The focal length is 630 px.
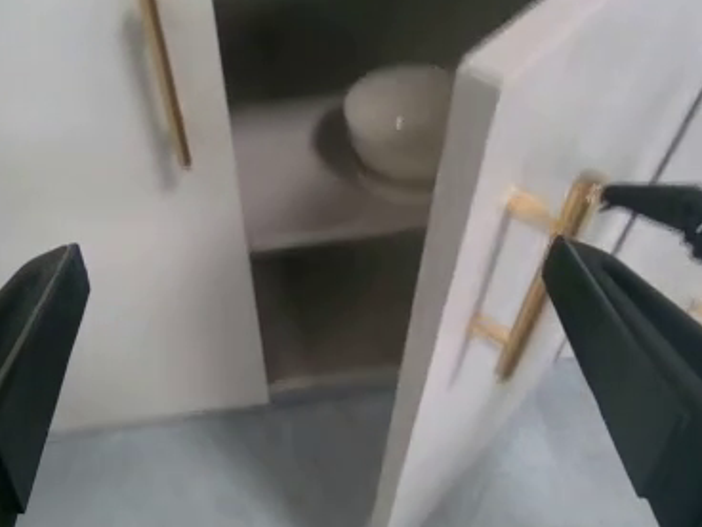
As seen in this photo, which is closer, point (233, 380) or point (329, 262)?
point (233, 380)

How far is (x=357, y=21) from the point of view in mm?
880

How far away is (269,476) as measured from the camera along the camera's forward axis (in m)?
0.884

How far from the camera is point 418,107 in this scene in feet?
2.370

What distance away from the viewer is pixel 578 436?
95.5 centimetres

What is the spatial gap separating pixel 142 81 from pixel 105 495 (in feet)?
2.165

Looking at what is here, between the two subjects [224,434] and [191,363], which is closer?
[191,363]

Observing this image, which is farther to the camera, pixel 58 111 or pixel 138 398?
pixel 138 398

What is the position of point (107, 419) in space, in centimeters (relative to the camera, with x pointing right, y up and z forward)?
(-33.7, -21.5, 80.6)

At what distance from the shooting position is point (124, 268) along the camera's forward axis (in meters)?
0.588

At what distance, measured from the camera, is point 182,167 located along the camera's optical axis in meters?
0.479

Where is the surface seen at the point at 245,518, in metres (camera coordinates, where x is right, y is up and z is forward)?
(-0.152, -0.364, 0.849)

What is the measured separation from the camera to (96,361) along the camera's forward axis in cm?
69.8

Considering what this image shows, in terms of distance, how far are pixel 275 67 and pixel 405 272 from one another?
0.360 meters

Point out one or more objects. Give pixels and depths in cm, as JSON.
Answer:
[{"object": "shelf", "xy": [304, 228], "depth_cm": 67.9}]

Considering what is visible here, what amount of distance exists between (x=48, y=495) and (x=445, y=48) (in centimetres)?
84.3

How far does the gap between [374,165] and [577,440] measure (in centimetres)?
55.0

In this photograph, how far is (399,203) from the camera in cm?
71.2
